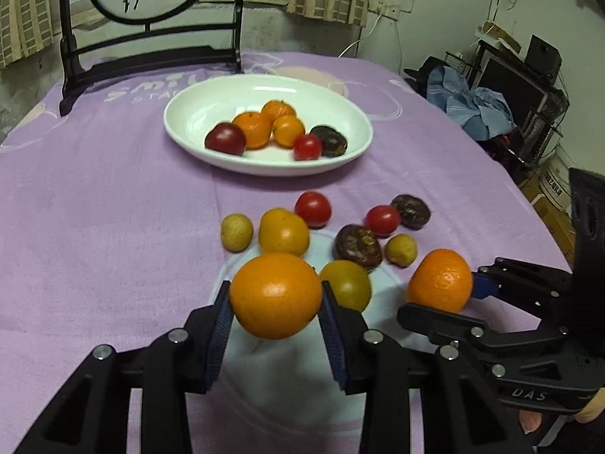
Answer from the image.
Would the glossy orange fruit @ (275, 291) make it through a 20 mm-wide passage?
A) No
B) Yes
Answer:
A
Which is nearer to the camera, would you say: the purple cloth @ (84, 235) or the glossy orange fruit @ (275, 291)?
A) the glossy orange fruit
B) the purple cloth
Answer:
A
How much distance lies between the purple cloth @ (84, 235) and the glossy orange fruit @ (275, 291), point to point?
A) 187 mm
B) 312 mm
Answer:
A
